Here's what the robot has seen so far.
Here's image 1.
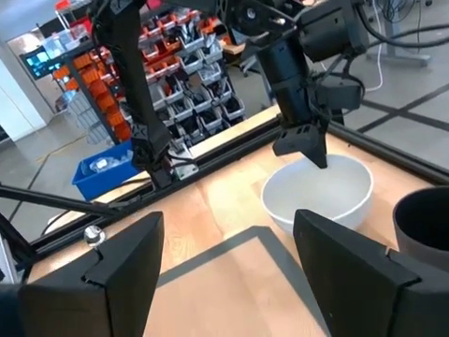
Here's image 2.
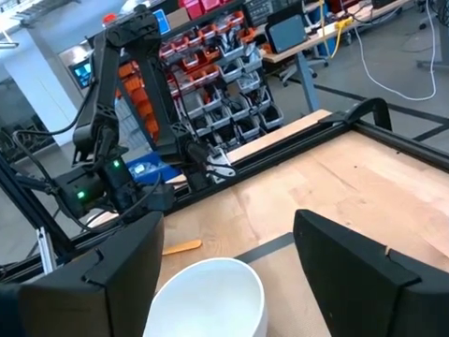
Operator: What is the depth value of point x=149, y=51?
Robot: 58.7 cm
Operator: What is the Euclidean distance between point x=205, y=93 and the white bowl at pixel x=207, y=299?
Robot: 200.0 cm
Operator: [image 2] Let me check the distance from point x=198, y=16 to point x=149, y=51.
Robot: 162.8 cm
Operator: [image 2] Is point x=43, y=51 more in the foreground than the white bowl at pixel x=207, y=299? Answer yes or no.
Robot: no
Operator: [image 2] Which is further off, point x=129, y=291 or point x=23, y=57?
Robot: point x=23, y=57
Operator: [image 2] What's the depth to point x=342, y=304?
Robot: 7.9 cm
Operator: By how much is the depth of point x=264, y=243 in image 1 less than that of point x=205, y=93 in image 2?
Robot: 179.1 cm
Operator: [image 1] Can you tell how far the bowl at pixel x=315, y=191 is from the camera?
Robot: 48.3 cm
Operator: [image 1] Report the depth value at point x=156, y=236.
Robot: 9.0 cm
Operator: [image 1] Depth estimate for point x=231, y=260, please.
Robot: 47.0 cm
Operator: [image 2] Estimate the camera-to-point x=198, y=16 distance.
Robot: 201.4 cm
